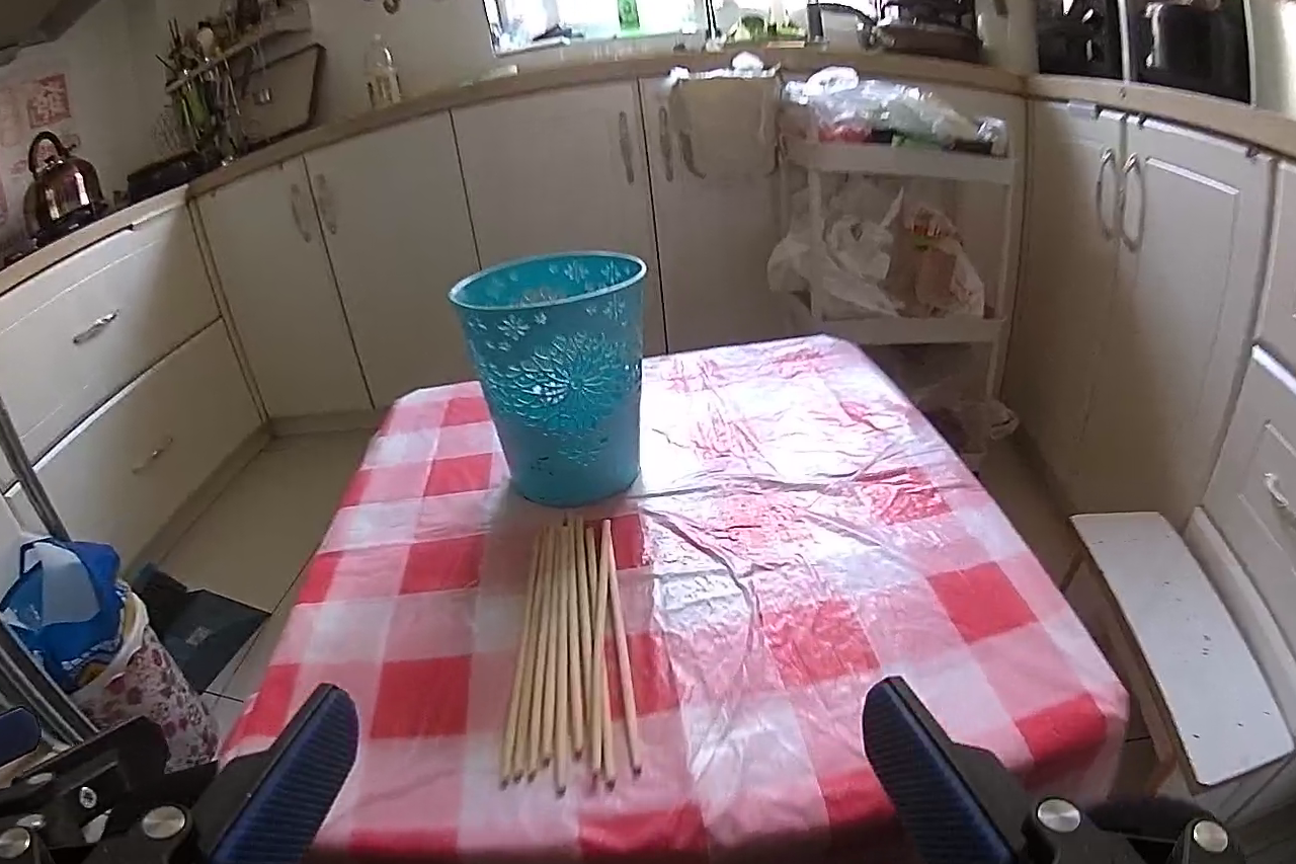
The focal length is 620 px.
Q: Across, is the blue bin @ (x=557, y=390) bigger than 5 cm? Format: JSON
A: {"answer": true}
